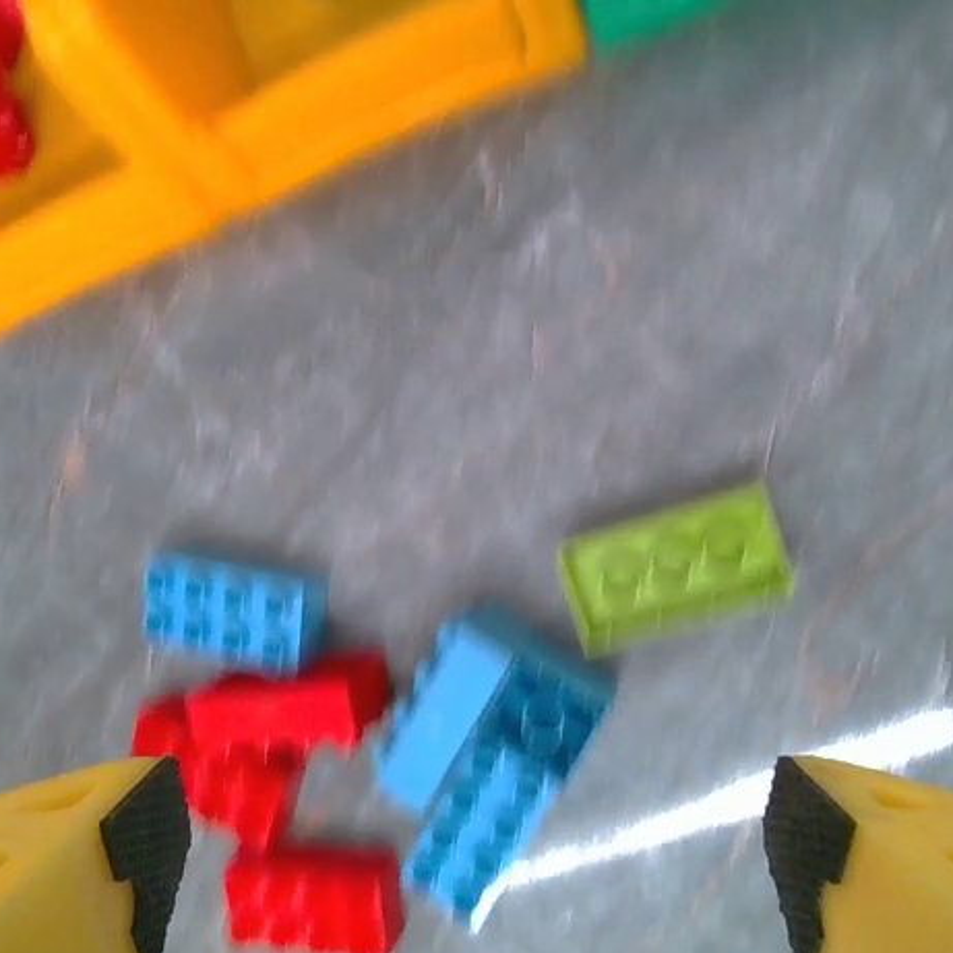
Tell me if the yellow-green lego at (677, 567) is wider than 8.8 cm.
no
what is distance of the blue brick at (497, 796) to the camera
(Unit: cm)
25.9 cm
Give me the longest visible dimension of the yellow-green lego at (677, 567). (Unit: cm)
6.5 cm
The blue brick at (497, 796) width, in cm?
3.0 cm
How far does the camera sit from the studs-up blue lego at (253, 619), in cm?
27.9 cm
